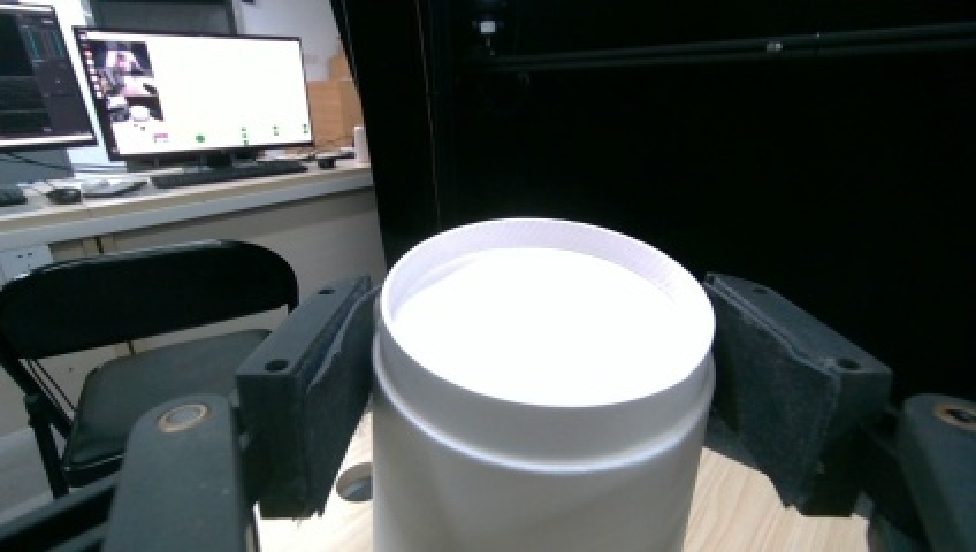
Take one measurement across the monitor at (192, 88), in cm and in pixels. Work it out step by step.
Physical size: about 35.7 cm
Opposite edges: (190, 154), (195, 35)
Size in the image = sqrt((195 - 190)^2 + (154 - 35)^2) = 119 px
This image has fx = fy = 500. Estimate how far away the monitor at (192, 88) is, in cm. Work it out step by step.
Depth = focal length * physical size / size in the image = 500 * 35.7 / 119 = 150.0 cm
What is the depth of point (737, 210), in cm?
100.9
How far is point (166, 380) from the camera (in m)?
1.05
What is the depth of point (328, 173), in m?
1.63
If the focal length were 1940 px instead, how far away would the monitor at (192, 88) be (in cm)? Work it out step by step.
Depth = focal length * physical size / size in the image = 1940 * 35.7 / 119 = 582.0 cm
